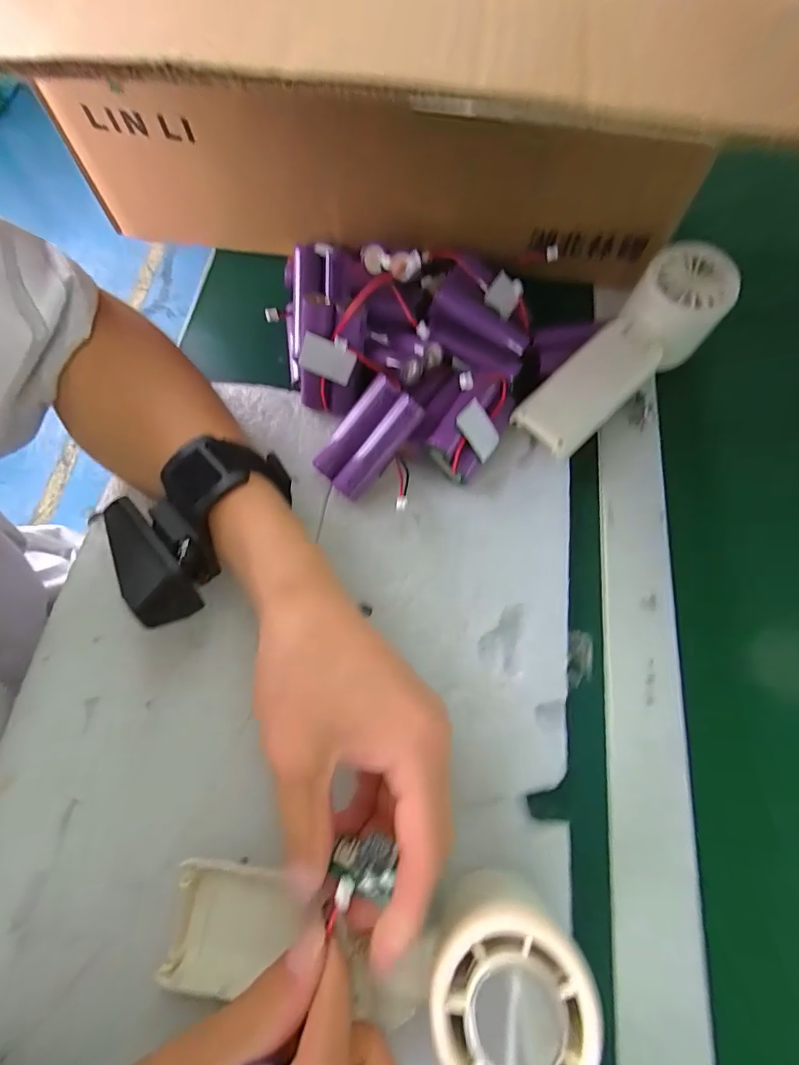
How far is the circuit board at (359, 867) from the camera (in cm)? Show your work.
Edges: (344, 836), (344, 911)
Actual size ≈ 2.9 cm
Size in the image = 911 - 836 = 75 px
Focal length ≈ 450 px
Distance = focal length · actual size / size in the image = 450 · 2.9 / 75 = 17.4 cm
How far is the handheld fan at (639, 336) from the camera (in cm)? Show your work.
Edges: (721, 250), (544, 446)
Actual size ≈ 16.8 cm
Size in the image = √((721 - 544)² + (446 - 250)²) = 264 px
Distance = focal length · actual size / size in the image = 450 · 16.8 / 264 = 28.6 cm
